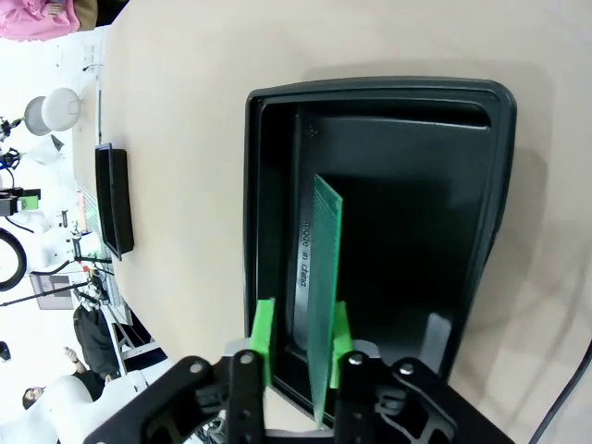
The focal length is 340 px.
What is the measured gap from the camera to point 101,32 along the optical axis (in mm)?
2366

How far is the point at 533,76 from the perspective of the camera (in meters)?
0.096

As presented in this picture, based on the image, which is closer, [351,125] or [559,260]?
[559,260]

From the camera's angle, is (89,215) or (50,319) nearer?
(89,215)

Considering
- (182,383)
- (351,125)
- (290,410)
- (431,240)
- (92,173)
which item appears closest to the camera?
(182,383)

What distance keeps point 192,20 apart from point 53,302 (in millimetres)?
2946

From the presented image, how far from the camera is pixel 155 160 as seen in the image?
37.2 cm

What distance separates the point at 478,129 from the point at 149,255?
0.447 meters

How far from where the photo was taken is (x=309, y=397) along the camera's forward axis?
0.193 m

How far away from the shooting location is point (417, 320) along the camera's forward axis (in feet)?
0.515

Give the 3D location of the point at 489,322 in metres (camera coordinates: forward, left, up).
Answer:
(0.129, -0.089, -0.041)

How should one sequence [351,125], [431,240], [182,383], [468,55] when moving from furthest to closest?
[351,125] → [431,240] → [468,55] → [182,383]

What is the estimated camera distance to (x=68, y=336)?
2.418 m

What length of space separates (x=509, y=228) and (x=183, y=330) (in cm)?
39.2

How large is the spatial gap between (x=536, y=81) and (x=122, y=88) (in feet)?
1.804

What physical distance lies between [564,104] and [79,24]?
245.7 centimetres

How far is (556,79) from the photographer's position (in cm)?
8.9

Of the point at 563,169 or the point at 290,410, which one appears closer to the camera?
the point at 563,169

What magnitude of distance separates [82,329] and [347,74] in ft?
6.369

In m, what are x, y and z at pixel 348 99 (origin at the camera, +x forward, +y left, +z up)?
(0.133, -0.023, 0.057)

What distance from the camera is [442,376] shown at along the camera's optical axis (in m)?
0.128

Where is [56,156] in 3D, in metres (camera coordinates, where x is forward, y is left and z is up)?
(2.214, 1.996, 0.626)

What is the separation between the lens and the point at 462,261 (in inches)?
5.30
